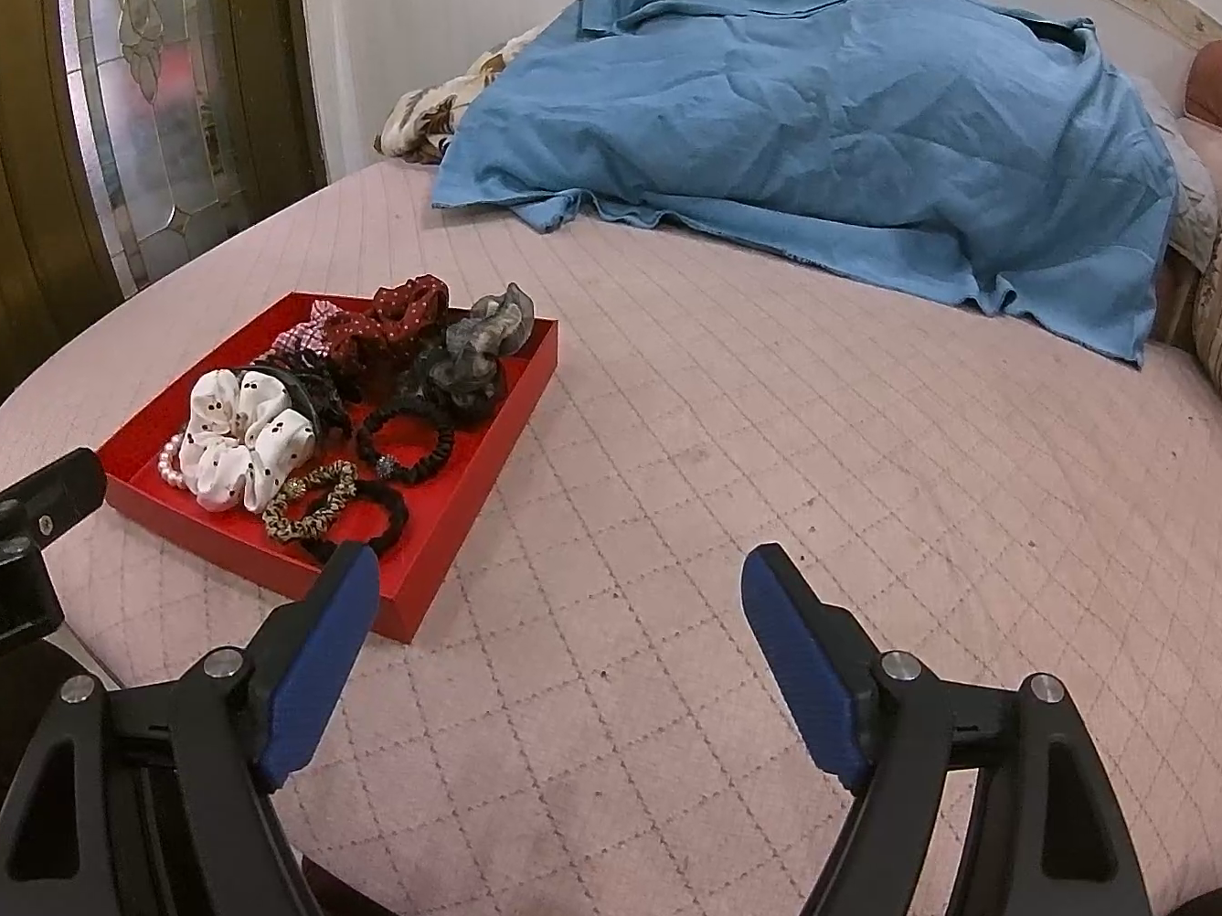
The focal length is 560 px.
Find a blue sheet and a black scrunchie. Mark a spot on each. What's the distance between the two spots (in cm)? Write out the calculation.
Blue sheet: pixel (937, 143), depth ≈ 47.1 cm
Black scrunchie: pixel (404, 407), depth ≈ 31.9 cm
Gap in the image plane ≈ 58.4 cm
Depth gap = 47.1 - 31.9 = 15.2 cm
Straight-line distance = √(gap in the image plane² + depth gap²) = √(58.4² + 15.2²) = 60.3 cm
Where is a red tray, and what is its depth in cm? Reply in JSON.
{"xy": [434, 539], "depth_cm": 23.4}
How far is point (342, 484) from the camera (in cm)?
26.5
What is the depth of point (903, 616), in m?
0.221
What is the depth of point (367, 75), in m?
1.119
